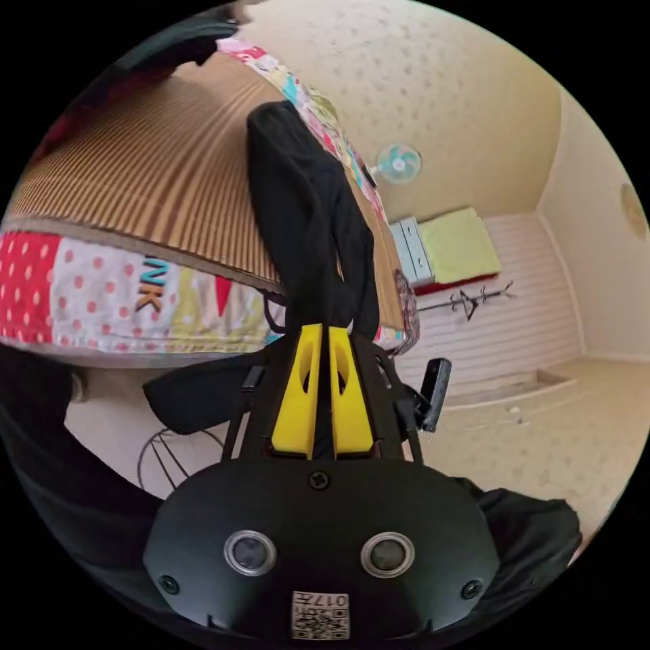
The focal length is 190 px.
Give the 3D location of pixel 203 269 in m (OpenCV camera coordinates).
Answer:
(-0.130, -0.066, 0.169)

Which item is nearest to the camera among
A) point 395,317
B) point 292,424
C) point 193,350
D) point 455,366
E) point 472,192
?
point 292,424

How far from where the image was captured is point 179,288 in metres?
0.151

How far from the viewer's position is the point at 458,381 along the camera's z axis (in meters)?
2.287

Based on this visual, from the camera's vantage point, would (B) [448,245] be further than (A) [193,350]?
Yes

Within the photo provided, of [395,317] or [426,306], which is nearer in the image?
[395,317]

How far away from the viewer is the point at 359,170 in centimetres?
110.1

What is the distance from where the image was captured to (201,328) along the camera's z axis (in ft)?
0.604

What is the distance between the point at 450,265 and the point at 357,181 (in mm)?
1741

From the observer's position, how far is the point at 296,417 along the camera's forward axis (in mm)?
71

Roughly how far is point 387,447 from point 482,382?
298.2 cm

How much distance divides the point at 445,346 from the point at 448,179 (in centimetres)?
212.1

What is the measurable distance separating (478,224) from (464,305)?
3.604 feet

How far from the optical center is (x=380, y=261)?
0.872 m

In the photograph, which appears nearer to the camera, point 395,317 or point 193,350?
point 193,350

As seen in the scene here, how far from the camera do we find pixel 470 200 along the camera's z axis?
5.609 ft

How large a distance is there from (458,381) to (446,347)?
0.515m

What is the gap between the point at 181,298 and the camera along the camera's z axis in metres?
0.156

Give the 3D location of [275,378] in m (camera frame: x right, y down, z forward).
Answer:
(-0.024, 0.021, 0.084)

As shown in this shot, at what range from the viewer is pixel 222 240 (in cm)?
19.1

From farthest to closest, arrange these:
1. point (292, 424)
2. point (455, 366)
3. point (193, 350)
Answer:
point (455, 366) > point (193, 350) > point (292, 424)

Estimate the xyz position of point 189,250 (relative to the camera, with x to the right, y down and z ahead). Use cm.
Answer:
(-14.0, -8.3, 15.3)

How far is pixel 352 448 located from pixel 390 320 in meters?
0.793
